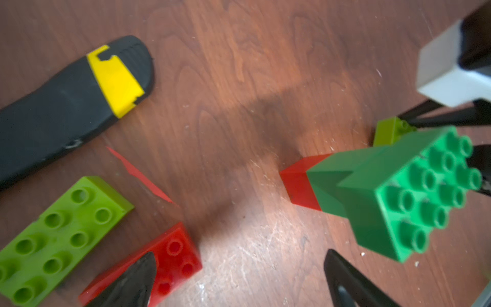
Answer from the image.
The side-to-side move that centers the gripper on the black-and-yellow utility knife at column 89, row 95 is 95 millimetres to the left.
The distance from the camera to the black-and-yellow utility knife is 108 millimetres.
The lateral shift required before the jaws line up with the lego at column 40, row 257 is 110 millimetres to the left.
In the camera picture, the jaws need to travel toward the black-and-yellow utility knife by going up.
